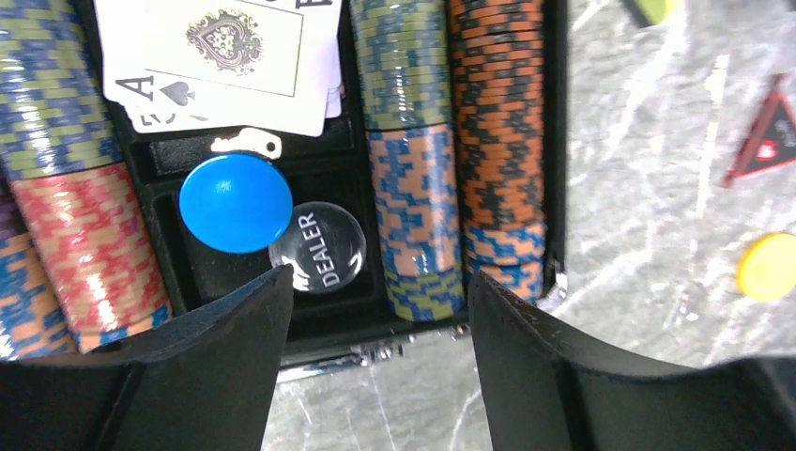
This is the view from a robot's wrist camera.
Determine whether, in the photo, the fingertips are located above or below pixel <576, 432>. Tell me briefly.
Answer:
In the photo, the fingertips are above pixel <576, 432>.
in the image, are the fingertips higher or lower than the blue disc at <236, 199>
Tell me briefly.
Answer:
The fingertips are lower in the image.
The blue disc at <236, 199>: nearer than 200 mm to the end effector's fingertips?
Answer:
Yep
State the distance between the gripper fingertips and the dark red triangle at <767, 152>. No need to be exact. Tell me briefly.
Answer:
274 mm in a straight line.
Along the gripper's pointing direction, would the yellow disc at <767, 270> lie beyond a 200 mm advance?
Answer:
Nope
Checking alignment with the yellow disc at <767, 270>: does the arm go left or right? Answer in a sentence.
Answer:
Pretty sure it's right.
